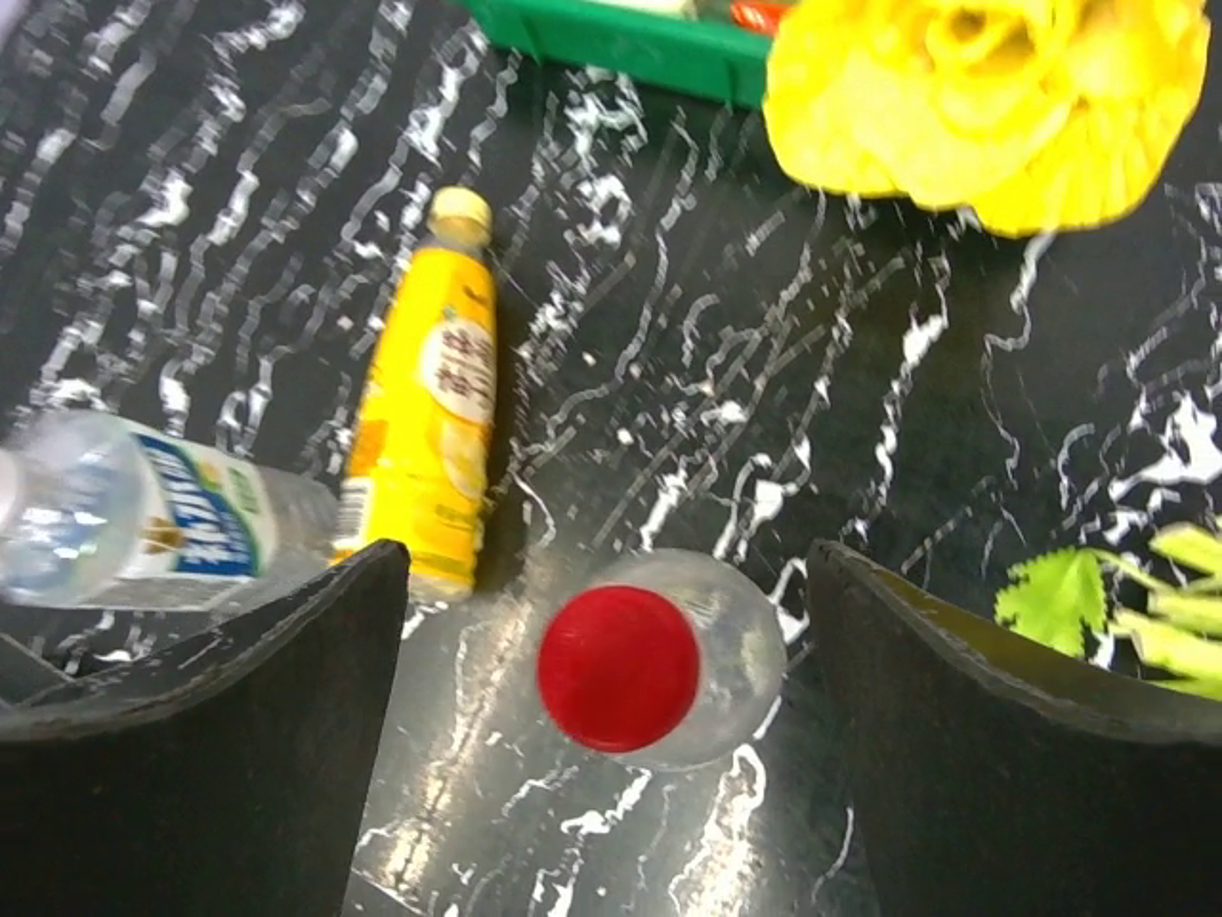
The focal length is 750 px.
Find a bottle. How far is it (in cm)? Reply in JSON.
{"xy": [121, 514], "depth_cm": 26.4}
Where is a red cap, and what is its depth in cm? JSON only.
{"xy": [617, 673], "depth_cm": 14.0}
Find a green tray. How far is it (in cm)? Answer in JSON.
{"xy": [697, 58], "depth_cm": 38.7}
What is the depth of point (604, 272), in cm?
41.6
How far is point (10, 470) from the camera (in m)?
0.24
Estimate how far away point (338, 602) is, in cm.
11.2
